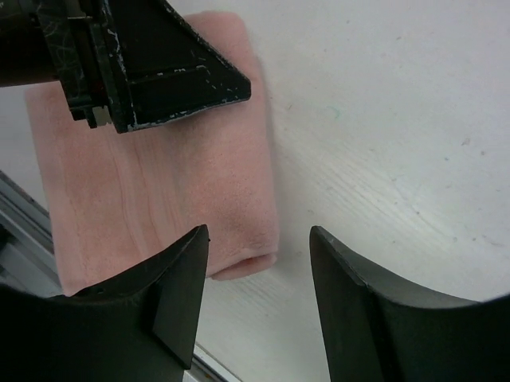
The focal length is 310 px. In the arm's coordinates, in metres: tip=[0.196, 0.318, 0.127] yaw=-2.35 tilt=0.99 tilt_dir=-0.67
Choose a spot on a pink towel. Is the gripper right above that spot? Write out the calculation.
Pink towel: at (126, 194)
Where the gripper would land: (276, 232)
Error right in the picture ≈ -0.131 m
Error up in the picture ≈ 0.032 m
Picture right, in the arm's axes = (cos(yaw), sin(yaw)) = (cos(-2.35), sin(-2.35)) = (-0.703, -0.711)
Picture up, in the arm's axes = (-sin(yaw), cos(yaw)) = (0.711, -0.703)
Move = error right · picture right + error up · picture up = -0.131 · (-0.703, -0.711) + 0.032 · (0.711, -0.703) = (0.115, 0.071) m
Goal = tip + move = (0.196, 0.318) + (0.115, 0.071) = (0.311, 0.389) m
Length of the move = √(0.115² + 0.071²) = 0.135 m
Lined up (within 0.02 m)? 0.135 ≥ 0.02, so no
